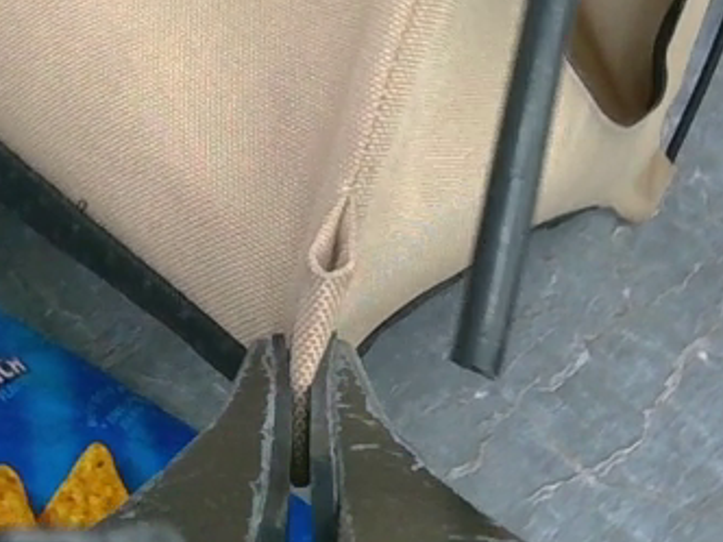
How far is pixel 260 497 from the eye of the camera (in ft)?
0.28

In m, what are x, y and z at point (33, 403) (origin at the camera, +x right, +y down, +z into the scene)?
(-0.103, 0.042, 0.291)

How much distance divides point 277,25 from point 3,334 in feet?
0.71

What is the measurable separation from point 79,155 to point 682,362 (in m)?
0.34

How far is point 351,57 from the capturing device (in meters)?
0.14

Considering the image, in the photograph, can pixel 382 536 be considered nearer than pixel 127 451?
Yes

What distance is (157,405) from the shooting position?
0.33 meters

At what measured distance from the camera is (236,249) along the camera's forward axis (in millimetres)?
155

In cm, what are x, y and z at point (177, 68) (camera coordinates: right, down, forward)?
(-3.2, -3.5, 15.8)

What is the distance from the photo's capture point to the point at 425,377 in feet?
1.29

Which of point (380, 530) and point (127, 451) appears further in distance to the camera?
point (127, 451)

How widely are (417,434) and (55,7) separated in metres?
0.25

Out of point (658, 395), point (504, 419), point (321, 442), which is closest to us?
point (321, 442)

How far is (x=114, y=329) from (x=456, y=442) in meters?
0.14

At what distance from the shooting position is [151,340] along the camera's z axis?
0.36 m

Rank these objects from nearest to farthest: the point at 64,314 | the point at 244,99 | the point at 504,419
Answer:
the point at 244,99, the point at 64,314, the point at 504,419

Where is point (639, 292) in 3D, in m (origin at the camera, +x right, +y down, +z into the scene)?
(0.134, 0.010, 0.465)

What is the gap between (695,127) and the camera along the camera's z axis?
57.7cm

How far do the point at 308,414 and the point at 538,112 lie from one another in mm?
50

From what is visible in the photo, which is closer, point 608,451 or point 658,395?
point 608,451

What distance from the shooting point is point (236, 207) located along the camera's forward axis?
154mm

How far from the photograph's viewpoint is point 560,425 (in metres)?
0.40

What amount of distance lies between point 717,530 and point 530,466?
81mm
